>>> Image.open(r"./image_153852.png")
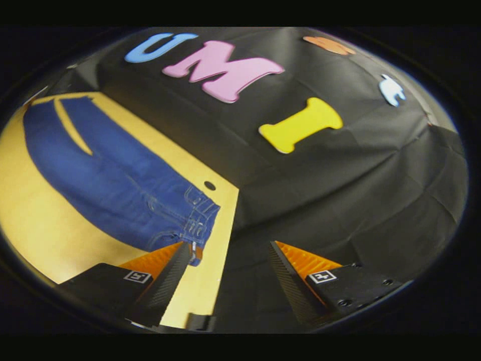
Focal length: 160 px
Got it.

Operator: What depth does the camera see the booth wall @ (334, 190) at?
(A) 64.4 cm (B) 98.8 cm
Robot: A
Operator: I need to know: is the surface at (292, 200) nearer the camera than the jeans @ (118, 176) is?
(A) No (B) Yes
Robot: A
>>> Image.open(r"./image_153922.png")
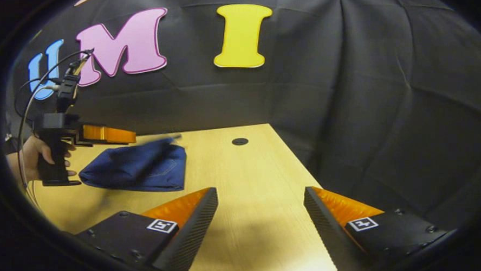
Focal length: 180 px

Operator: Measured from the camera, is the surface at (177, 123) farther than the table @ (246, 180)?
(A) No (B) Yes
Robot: B
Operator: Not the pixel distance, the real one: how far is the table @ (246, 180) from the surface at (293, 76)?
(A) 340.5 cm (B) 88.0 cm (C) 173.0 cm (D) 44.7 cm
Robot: D
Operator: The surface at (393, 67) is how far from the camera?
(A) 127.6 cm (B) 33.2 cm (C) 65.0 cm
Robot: B
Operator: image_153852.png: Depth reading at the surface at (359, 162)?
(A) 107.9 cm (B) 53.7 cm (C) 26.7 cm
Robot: B
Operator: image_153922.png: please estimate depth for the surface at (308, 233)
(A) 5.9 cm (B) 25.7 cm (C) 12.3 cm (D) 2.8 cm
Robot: B
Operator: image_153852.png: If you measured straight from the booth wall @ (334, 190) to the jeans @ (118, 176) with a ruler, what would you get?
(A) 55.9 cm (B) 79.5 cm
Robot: B
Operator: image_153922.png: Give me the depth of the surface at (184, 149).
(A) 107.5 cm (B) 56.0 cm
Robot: B
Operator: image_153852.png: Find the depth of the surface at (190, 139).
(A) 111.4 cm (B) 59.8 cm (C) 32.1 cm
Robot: B
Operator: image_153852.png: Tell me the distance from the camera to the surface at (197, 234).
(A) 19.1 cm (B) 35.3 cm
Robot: B
